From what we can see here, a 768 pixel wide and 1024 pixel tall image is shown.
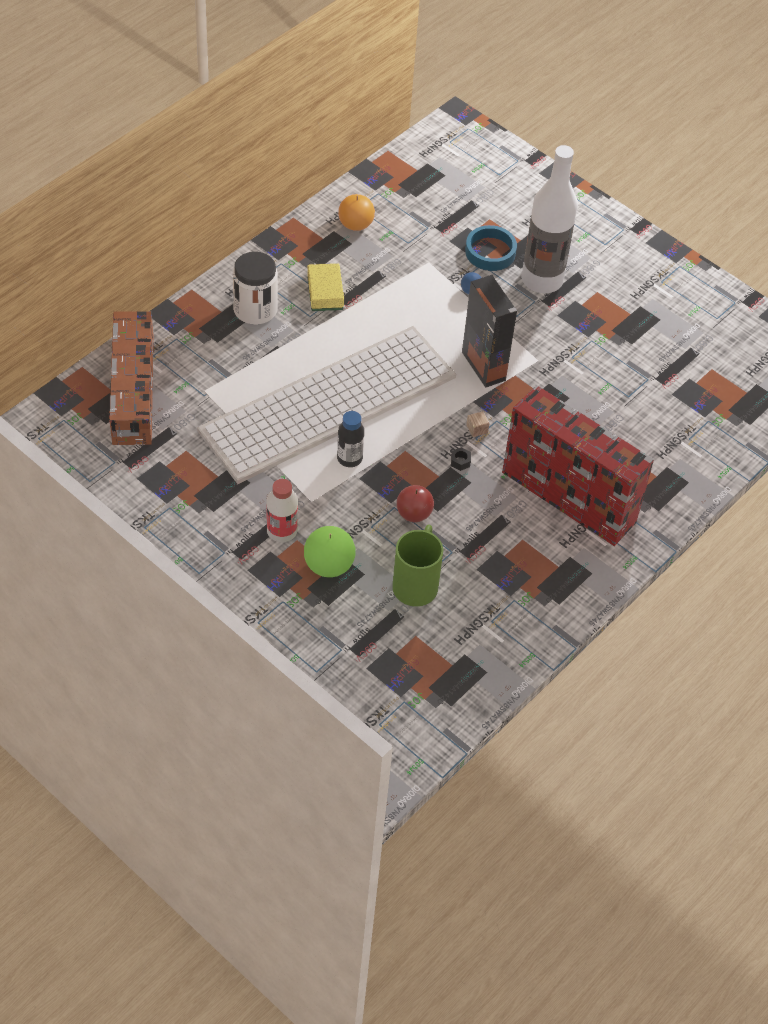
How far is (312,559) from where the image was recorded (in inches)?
108.09

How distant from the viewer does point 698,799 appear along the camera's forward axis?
143.05 inches

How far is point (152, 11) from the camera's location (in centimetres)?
501.3

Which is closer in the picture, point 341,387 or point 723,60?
point 341,387

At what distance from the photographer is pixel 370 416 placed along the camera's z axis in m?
2.972

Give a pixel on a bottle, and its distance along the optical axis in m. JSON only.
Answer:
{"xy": [282, 511], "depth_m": 2.760}

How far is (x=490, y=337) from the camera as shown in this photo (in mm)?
2940

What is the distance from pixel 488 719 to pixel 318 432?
587mm

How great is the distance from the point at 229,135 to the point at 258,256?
286 millimetres

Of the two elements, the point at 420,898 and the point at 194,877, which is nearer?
the point at 194,877

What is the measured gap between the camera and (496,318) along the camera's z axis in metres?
2.894

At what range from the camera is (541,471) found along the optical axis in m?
2.853

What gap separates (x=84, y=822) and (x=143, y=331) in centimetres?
107.9

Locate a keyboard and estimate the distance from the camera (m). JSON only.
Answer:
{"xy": [324, 403], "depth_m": 2.975}

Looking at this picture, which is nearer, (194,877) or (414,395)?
(414,395)

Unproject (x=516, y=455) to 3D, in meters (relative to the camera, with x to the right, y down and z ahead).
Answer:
(0.214, -0.091, 2.870)

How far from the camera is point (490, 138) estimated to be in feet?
11.173

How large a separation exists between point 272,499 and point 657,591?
55.94 inches

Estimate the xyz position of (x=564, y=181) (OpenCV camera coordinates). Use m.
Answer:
(0.303, -0.555, 2.987)
